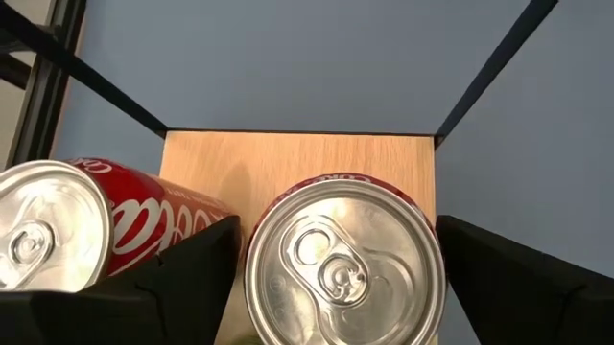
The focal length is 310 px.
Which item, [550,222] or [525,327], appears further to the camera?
[550,222]

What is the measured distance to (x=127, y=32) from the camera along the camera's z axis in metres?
0.312

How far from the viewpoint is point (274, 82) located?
11.36 inches

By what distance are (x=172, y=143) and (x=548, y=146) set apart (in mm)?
305

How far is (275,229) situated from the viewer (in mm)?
91

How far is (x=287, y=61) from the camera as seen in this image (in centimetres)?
29.3

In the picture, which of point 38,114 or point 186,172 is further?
point 38,114

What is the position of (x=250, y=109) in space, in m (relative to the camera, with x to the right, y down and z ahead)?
(-0.054, -0.060, 0.283)

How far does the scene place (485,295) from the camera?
0.263ft

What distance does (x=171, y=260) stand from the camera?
0.234 feet

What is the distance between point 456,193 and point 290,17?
0.742 ft

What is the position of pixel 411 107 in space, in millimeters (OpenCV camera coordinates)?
(89, -60, 274)

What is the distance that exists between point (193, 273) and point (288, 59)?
0.258 m

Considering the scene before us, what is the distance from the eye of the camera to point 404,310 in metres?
0.083

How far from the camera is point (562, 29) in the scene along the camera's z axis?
28.4 centimetres

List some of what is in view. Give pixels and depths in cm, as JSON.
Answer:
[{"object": "light-wood shelf", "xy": [297, 163], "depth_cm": 22.1}, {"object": "red cola can", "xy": [345, 273], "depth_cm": 8.6}]

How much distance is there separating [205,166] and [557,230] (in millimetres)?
276
